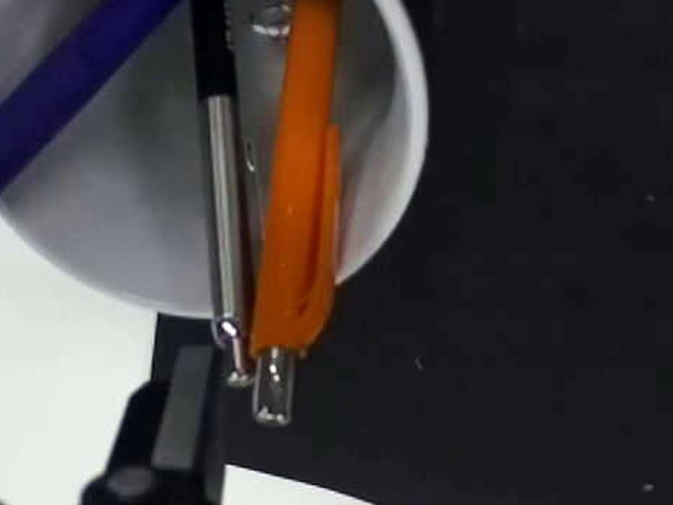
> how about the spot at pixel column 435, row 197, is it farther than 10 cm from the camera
Yes.
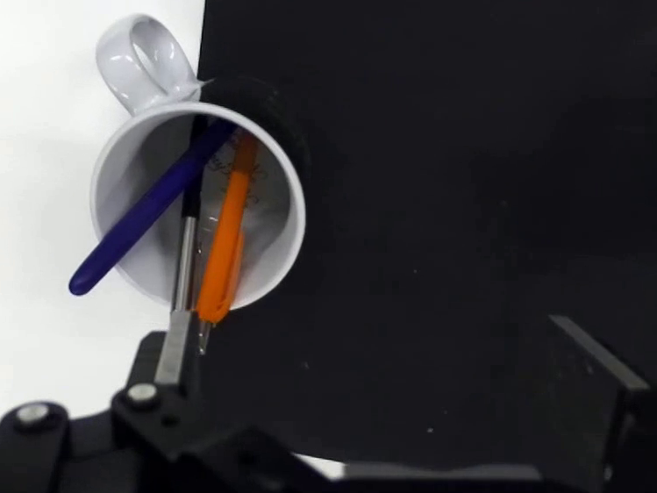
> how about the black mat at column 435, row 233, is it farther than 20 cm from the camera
Yes.
